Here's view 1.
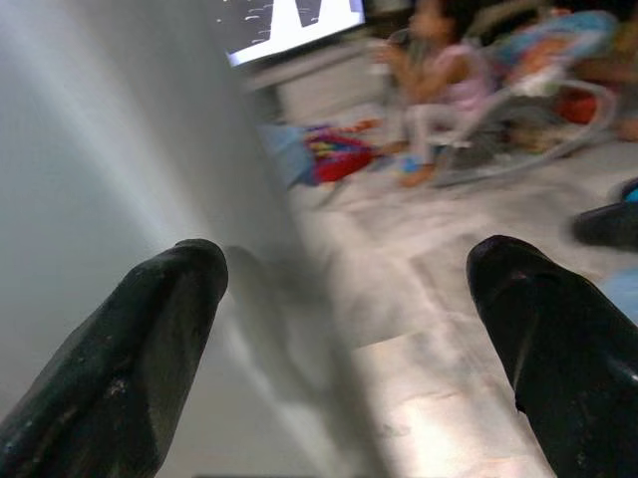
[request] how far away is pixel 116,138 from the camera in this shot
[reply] 10.1 cm.
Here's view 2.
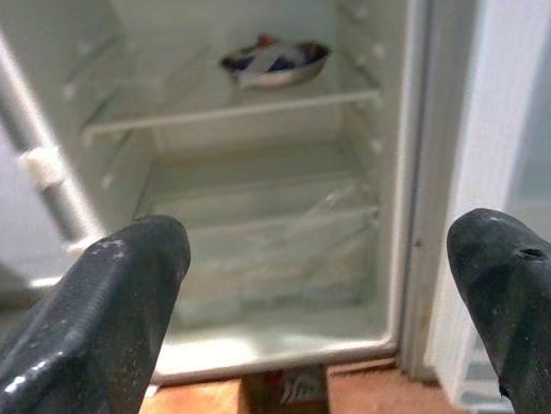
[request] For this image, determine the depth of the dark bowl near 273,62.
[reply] 60.4 cm.
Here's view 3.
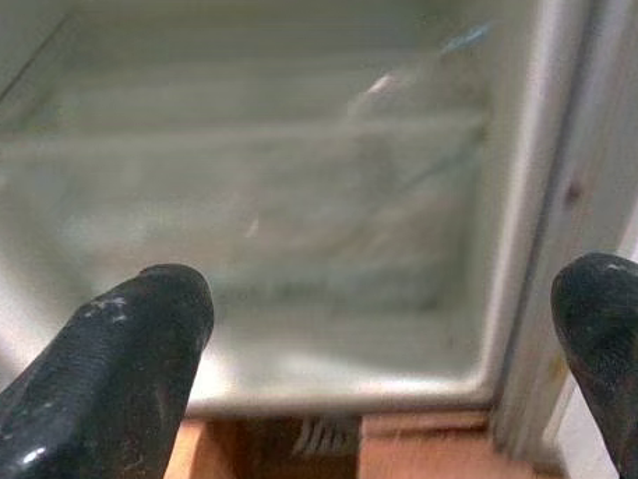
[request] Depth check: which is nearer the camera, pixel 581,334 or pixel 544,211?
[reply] Pixel 581,334.
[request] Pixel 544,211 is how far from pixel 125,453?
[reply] 29.6 cm.
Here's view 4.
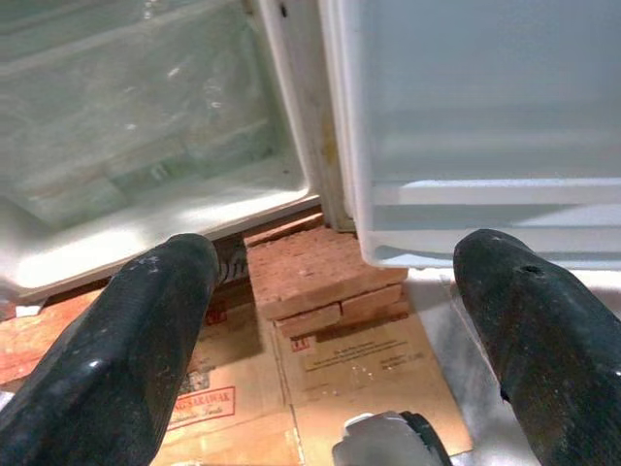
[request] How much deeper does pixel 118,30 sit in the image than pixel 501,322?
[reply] 30.5 cm.
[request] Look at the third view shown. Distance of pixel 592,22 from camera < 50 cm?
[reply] Yes.
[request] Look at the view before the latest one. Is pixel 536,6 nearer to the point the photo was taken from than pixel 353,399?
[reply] Yes.
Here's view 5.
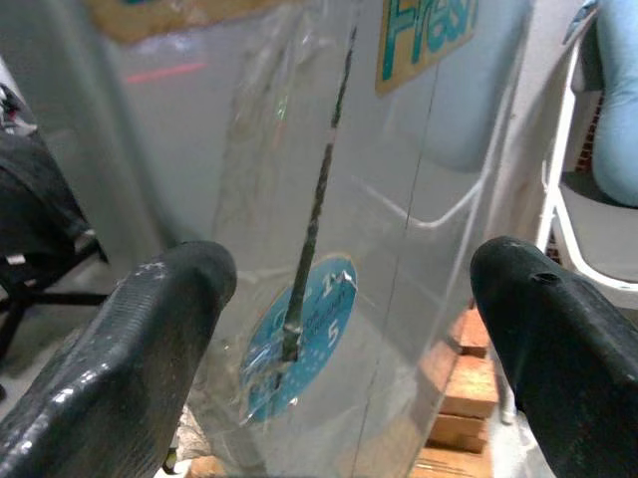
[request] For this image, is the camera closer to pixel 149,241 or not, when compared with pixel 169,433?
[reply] No.
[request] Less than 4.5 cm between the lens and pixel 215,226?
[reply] No.
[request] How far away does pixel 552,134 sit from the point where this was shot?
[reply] 79.0 cm.
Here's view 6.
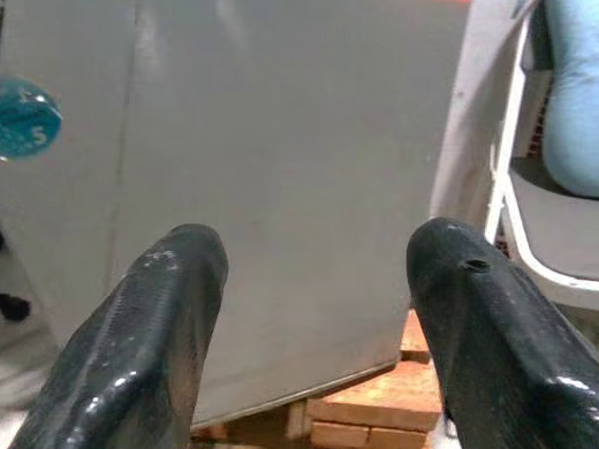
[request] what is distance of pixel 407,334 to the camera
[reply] 82.5 cm.
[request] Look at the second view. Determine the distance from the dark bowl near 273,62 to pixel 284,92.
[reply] 5.2 cm.
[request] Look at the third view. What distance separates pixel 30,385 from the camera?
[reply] 6.2 cm.
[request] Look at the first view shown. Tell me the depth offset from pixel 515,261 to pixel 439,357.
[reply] 90.0 cm.
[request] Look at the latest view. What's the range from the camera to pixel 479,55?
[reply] 90.7 cm.
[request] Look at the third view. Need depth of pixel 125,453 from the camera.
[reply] 6.8 cm.
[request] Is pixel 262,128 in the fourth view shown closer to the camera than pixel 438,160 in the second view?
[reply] No.
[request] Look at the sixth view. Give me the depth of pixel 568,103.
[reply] 75.9 cm.
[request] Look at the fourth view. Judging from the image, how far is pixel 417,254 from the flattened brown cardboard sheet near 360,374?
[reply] 30.3 cm.
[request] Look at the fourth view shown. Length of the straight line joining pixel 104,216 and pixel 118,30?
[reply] 26.7 cm.
